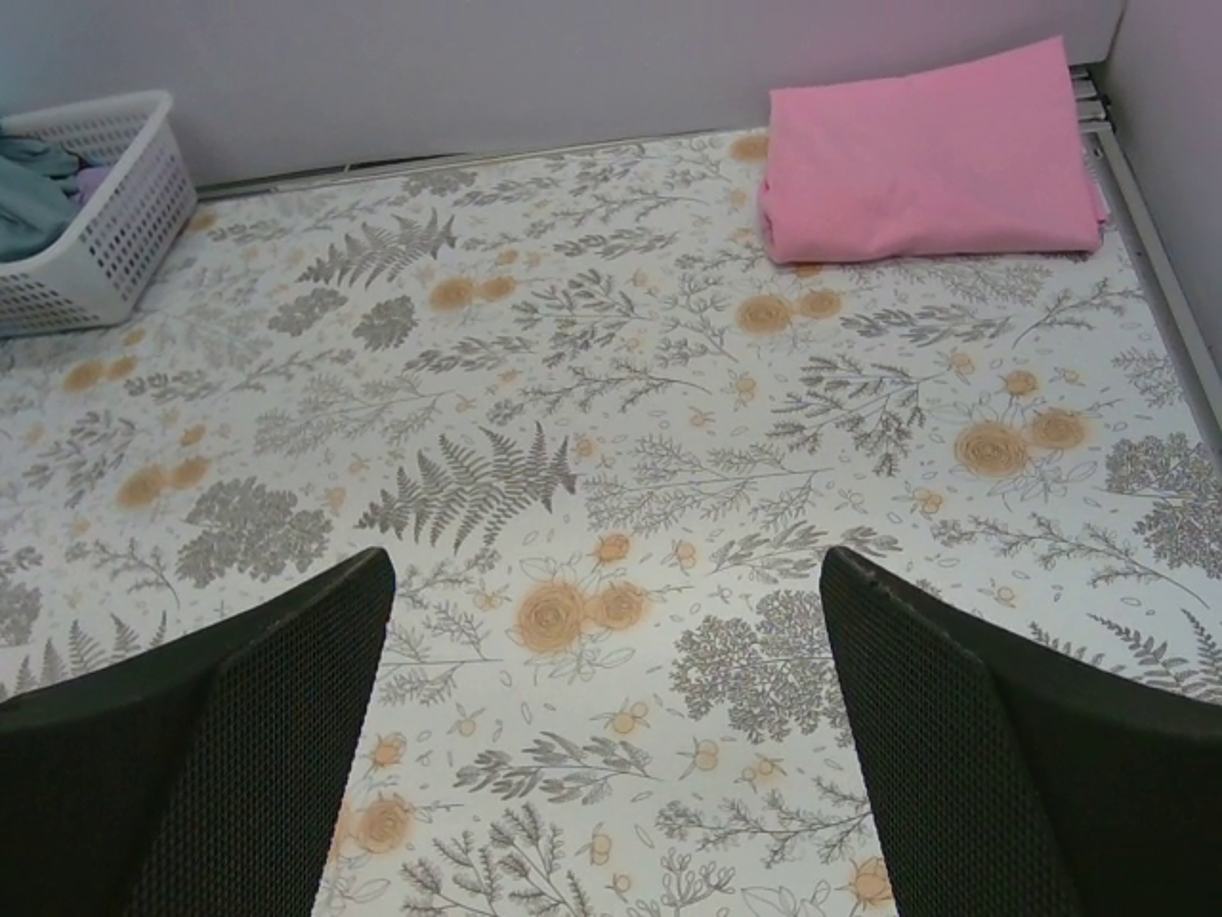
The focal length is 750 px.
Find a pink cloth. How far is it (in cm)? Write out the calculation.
Pixel: (957, 161)
Endpoints: (760, 203), (1081, 143)
Size in the image = √((1081 - 760)² + (203 - 143)²) = 327 px
Actual size ≈ 23.0 cm
Depth = focal length × actual size / size in the image = 750 × 23.0 / 327 = 52.8 cm
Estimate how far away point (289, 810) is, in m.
0.102
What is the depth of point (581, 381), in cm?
54.4
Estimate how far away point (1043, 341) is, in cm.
47.8
